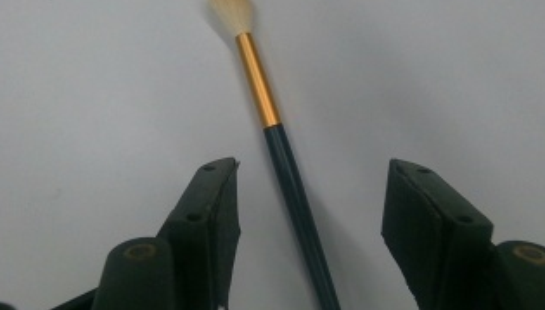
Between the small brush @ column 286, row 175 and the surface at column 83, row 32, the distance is 9.4 cm.
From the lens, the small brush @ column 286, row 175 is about 13.6 cm away.
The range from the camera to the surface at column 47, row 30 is 14.5 cm.
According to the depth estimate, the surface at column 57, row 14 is 14.6 cm from the camera.
